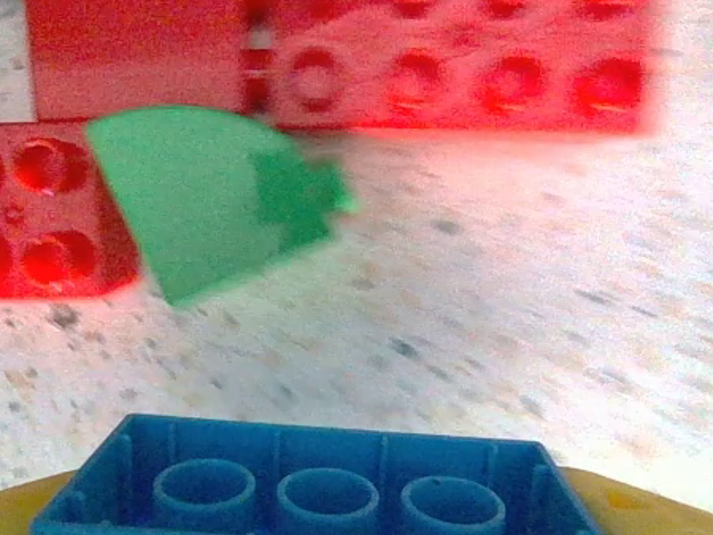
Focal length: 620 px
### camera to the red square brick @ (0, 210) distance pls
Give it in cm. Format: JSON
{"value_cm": 10.4}

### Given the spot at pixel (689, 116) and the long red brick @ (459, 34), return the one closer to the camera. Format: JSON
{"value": "long red brick @ (459, 34)"}

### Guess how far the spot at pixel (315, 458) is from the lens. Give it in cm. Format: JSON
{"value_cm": 8.8}

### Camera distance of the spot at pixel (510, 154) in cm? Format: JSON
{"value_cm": 12.4}

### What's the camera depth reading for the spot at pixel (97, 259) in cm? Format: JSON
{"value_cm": 10.5}

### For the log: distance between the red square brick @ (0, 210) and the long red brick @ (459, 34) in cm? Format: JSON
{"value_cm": 8.3}

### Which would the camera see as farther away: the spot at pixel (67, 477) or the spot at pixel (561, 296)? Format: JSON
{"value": "spot at pixel (561, 296)"}

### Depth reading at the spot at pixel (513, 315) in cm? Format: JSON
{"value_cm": 12.8}

